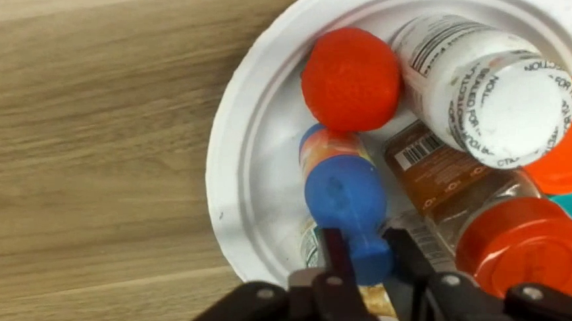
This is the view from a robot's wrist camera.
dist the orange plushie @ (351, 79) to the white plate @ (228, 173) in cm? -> about 7.8 centimetres
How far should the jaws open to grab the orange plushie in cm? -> about 4.2 centimetres
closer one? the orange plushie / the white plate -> the orange plushie
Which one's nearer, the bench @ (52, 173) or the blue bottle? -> the blue bottle
